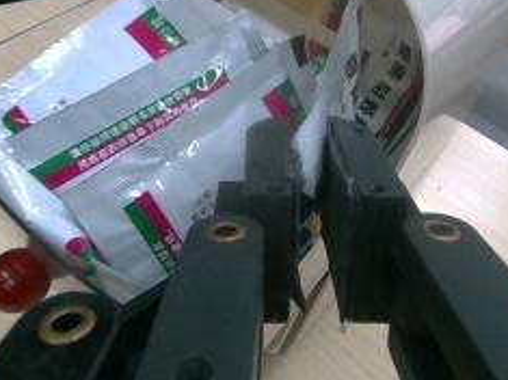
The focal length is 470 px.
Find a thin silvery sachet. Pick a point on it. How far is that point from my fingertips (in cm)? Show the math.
Where the fingertips would meet: pixel (297, 150), depth ~ 11.2 cm
Thin silvery sachet: pixel (78, 139), depth ~ 11.5 cm
Ahead = object depth - fingertip depth = 11.5 - 11.2 = 0.3 cm
Right of the fingertips ~ -5.4 cm
Down from the fingertips ~ -0.2 cm
Distance = sqrt(ahead**2 + right**2 + down**2) = sqrt(0.3**2 + (-5.4)**2 + (-0.2)**2) = 5.4 cm
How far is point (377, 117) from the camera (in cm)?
18.3
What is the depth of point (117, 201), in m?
0.108
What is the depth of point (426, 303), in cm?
6.1
